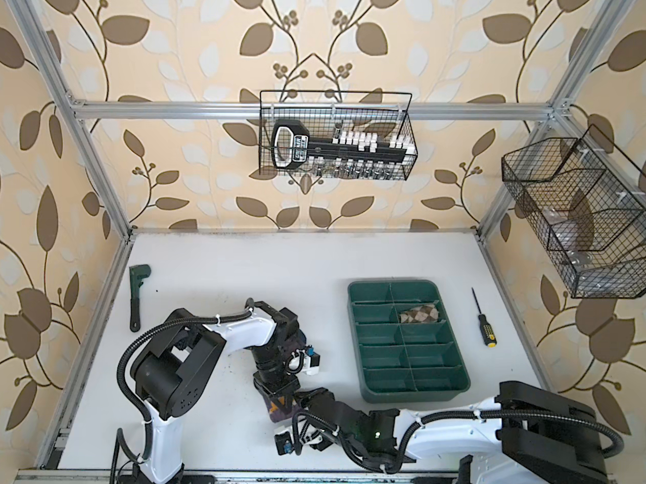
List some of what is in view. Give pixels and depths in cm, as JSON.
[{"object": "black socket set holder", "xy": [346, 154], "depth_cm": 84.4}, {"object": "green pipe wrench black handle", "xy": [138, 272], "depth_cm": 110.5}]
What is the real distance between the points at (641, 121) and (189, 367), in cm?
93.3
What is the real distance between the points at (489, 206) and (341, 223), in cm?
46.1
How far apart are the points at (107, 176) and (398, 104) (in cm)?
83.1
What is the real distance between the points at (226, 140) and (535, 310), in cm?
95.6
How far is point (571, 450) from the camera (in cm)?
43.1
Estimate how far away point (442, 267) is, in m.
1.140
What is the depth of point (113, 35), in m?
0.822
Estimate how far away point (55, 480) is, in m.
0.780
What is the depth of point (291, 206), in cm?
117.7
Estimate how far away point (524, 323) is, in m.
1.062
